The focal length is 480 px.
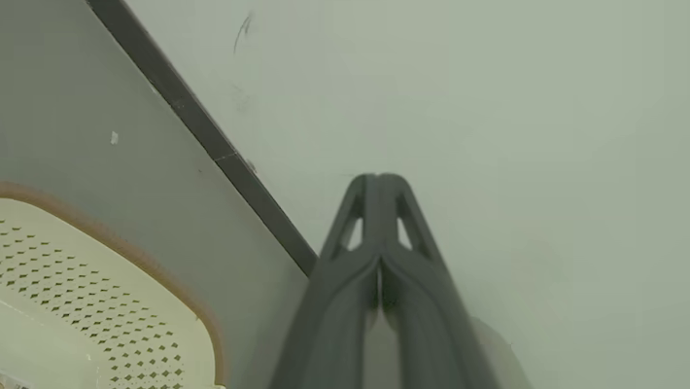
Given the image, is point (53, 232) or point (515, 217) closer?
point (53, 232)

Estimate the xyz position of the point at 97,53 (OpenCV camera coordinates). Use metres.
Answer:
(-0.305, -0.174, 0.589)

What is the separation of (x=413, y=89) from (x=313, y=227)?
1.024 ft

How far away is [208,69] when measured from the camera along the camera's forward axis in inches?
24.68

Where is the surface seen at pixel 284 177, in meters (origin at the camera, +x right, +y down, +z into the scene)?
(-0.090, -0.027, 0.735)

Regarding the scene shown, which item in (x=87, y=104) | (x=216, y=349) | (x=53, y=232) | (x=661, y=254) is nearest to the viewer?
(x=53, y=232)

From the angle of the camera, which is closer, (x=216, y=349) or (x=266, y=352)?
(x=216, y=349)

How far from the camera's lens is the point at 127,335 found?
0.497m

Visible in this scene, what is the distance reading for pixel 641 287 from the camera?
28.50 inches

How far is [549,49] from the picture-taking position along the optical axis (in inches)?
19.79

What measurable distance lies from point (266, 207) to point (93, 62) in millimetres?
325

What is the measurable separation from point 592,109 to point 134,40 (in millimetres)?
583

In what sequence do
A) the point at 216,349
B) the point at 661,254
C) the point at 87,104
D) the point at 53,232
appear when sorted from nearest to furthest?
the point at 53,232 < the point at 216,349 < the point at 87,104 < the point at 661,254

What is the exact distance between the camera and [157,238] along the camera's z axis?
0.618m

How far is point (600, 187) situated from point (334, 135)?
36.5 cm

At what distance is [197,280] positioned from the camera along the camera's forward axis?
658 mm

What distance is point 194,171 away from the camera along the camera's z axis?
0.690 meters

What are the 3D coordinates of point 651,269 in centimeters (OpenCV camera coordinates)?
(45.8, 11.5, 69.4)

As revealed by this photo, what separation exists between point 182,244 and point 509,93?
0.458m

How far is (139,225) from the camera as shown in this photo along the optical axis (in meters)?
0.599

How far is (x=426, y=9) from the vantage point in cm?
50.5

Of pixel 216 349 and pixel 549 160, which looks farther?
pixel 549 160

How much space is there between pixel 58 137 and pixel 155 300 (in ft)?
0.735
